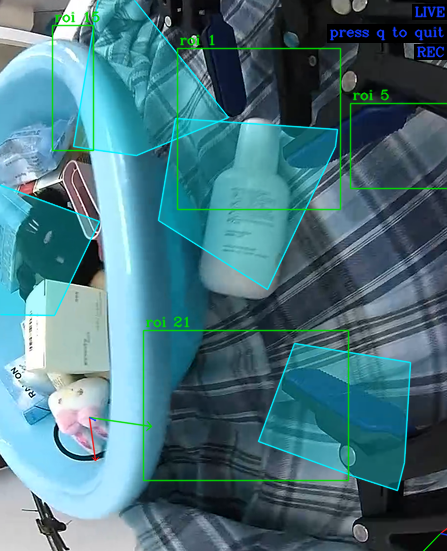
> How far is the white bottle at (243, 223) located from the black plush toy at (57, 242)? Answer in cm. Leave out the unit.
11.9
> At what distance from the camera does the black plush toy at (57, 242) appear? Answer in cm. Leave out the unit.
17.0
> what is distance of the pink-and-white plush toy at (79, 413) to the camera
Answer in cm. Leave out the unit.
15.3
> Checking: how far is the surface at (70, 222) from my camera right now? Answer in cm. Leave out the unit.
17.5
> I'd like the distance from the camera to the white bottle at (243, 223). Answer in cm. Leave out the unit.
13.8
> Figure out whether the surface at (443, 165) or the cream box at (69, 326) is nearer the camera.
surface at (443, 165)
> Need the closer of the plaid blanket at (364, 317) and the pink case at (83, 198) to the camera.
plaid blanket
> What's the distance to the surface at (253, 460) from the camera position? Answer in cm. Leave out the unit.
17.5
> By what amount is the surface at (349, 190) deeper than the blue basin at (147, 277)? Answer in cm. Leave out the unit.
6.2
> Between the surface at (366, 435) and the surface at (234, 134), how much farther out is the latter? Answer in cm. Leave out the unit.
10.3
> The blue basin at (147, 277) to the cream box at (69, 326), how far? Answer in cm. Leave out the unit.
10.5
